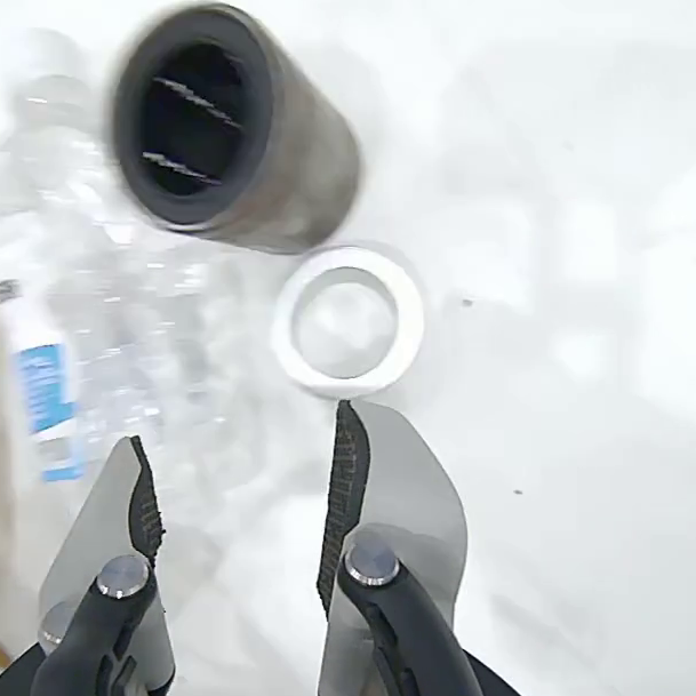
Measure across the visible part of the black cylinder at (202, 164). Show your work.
True span: about 5.0 cm
Edges: (147, 213), (303, 75)
Span in the image = sqrt((303 - 147)^2 + (213 - 75)^2) = 208 px
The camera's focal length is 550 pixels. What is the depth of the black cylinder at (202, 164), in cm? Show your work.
Depth = focal length * true span / span in the image = 550 * 5.0 / 208 = 13.2 cm
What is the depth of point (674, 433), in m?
0.164
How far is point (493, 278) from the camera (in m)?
0.175
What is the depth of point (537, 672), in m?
0.193
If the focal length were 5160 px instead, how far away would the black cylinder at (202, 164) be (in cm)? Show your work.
Depth = focal length * true span / span in the image = 5160 * 5.0 / 208 = 124.0 cm
